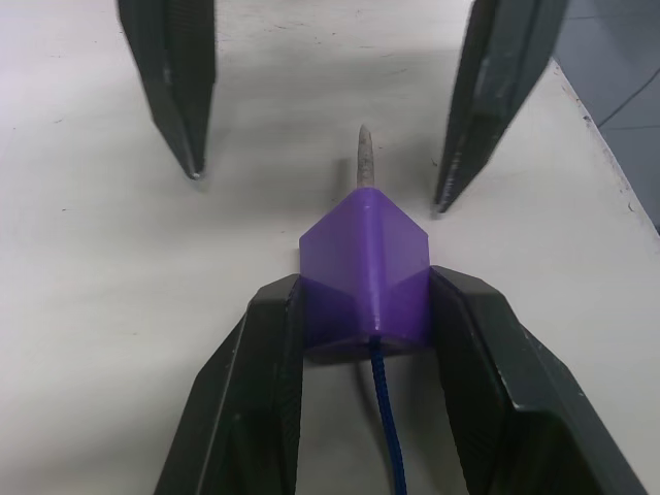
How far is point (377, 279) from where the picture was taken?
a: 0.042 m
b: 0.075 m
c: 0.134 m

b

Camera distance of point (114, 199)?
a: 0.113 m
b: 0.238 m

a

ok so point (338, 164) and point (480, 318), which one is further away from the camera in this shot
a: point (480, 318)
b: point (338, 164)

b

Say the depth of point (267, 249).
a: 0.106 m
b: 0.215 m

a

